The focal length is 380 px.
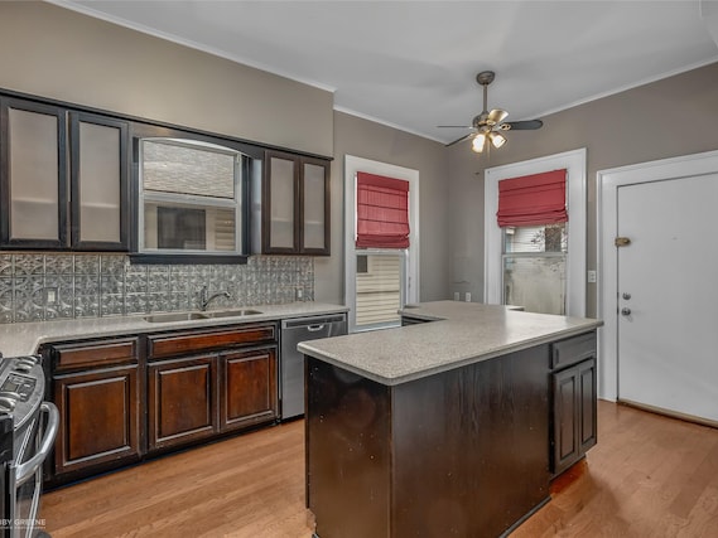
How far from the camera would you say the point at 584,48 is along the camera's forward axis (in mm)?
2925

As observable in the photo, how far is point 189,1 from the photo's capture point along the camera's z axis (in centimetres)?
247

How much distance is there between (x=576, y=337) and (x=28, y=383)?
2.61 metres

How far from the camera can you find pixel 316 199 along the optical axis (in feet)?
11.5

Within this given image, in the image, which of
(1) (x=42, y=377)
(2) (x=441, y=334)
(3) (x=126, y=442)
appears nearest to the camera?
(1) (x=42, y=377)

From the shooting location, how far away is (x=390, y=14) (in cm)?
256

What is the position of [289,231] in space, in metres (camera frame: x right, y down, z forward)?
(-0.62, -0.34, 3.34)

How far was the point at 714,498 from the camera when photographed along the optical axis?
212cm

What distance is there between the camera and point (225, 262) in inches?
127

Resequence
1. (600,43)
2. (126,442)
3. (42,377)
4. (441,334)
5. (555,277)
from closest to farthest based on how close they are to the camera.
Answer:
(42,377)
(441,334)
(126,442)
(600,43)
(555,277)

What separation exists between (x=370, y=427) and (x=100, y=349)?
70.5 inches

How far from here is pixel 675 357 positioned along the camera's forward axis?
3249 mm

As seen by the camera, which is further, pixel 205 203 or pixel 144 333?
pixel 205 203

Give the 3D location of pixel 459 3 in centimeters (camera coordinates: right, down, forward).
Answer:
(65, -173, 244)

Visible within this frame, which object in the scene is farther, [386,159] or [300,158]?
[386,159]

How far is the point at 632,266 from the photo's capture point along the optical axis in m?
3.48

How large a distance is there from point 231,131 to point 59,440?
7.97 feet

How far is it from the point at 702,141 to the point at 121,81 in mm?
4539

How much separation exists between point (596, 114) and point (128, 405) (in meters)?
4.69

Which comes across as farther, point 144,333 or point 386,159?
point 386,159

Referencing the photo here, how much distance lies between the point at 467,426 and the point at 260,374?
1769 millimetres

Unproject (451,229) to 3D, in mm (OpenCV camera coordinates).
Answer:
(1257, -534, 5135)

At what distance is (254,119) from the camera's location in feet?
10.7
